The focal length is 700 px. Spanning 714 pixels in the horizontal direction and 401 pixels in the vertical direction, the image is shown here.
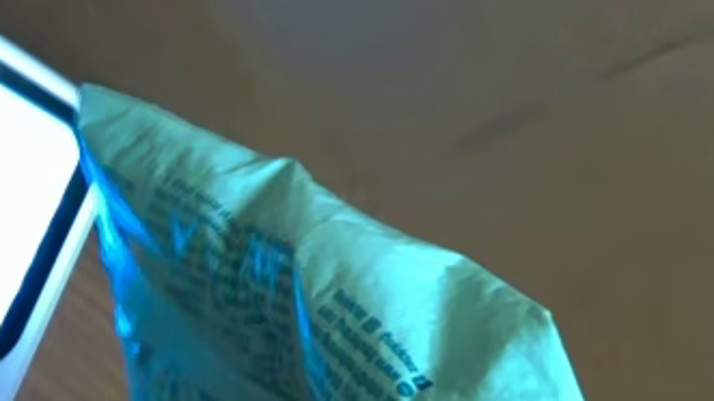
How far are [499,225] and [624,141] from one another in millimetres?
62

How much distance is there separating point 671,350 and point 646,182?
88mm

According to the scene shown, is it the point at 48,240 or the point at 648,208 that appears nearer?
the point at 48,240

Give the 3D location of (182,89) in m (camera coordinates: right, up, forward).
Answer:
(-0.070, 0.045, 0.290)

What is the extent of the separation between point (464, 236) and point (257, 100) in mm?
101

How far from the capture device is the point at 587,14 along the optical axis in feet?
0.745

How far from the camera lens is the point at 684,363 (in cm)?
29.8

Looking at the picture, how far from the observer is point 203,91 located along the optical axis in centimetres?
28.8

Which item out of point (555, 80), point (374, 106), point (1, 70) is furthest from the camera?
point (374, 106)

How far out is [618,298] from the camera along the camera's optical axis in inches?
11.32

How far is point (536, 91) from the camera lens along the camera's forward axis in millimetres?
247

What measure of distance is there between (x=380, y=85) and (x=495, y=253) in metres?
0.087

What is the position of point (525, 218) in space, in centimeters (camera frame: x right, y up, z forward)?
(6.9, -0.7, 27.9)

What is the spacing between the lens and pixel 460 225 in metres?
0.289

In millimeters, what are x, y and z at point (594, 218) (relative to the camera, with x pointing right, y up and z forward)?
(94, -7, 270)

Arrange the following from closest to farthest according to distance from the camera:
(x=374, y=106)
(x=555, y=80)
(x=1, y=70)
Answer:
(x=1, y=70) → (x=555, y=80) → (x=374, y=106)

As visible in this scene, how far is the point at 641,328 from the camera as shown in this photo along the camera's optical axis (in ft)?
0.963

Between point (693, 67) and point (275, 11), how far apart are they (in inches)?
5.84

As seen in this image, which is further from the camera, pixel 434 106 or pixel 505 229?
pixel 505 229

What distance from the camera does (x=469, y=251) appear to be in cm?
29.5

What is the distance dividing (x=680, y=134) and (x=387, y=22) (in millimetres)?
112

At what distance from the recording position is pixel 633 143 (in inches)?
9.73

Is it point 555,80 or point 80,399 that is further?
point 80,399
